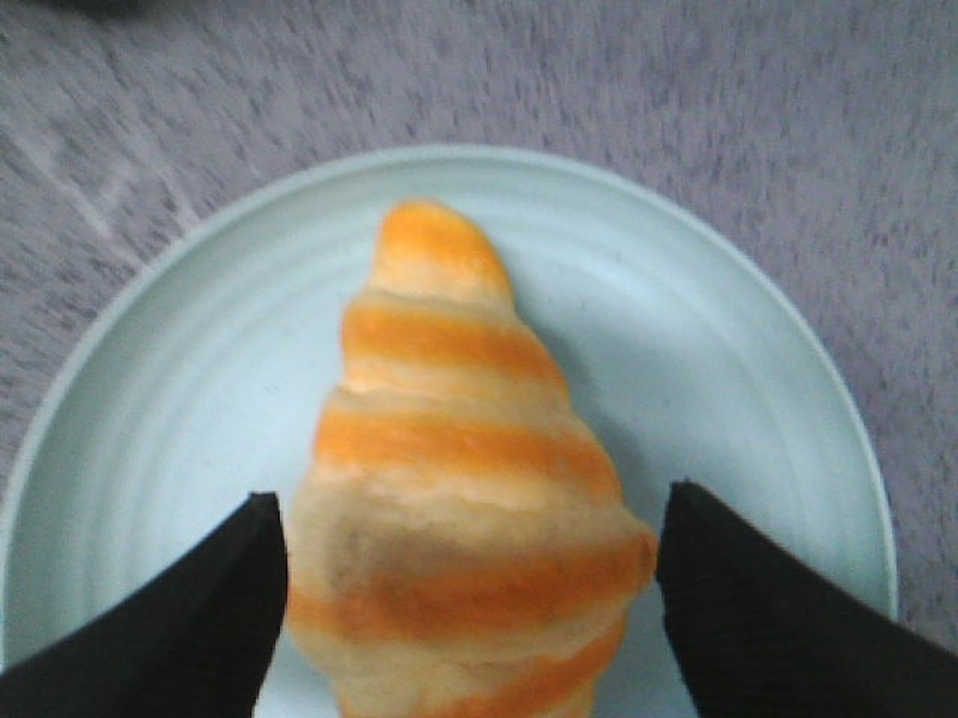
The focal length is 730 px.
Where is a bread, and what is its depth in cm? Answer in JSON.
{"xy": [457, 495], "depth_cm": 14.4}
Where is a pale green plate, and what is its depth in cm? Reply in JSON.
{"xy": [719, 344], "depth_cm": 19.6}
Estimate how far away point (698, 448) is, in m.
0.195
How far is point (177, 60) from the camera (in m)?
0.210
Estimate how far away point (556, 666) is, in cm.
14.6
